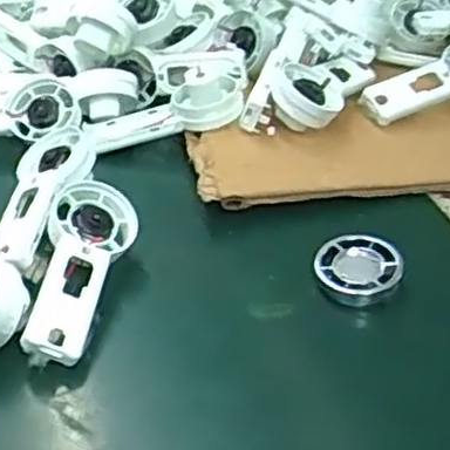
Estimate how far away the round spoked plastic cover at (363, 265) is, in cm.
37.3
